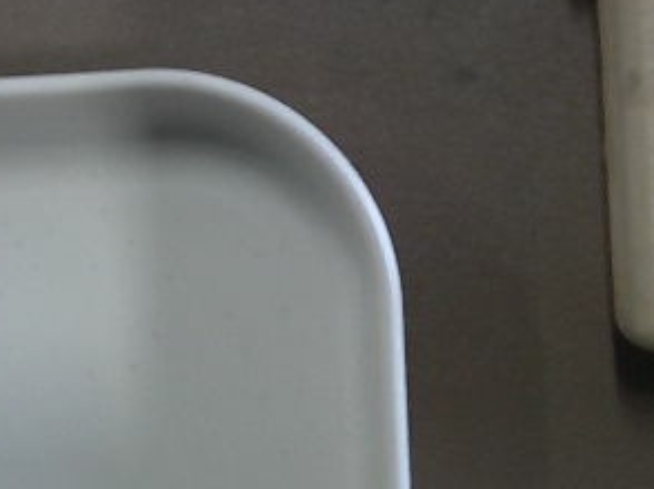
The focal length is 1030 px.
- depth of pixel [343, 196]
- 15.4 centimeters
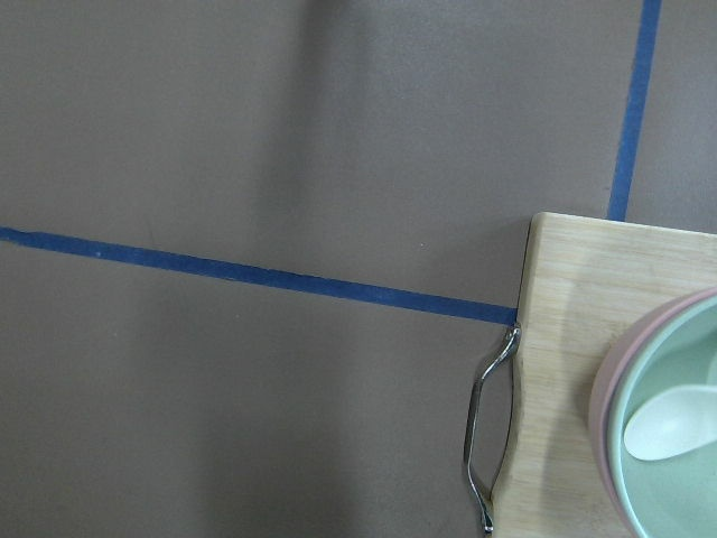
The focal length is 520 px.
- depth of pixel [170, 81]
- 29.9 centimeters
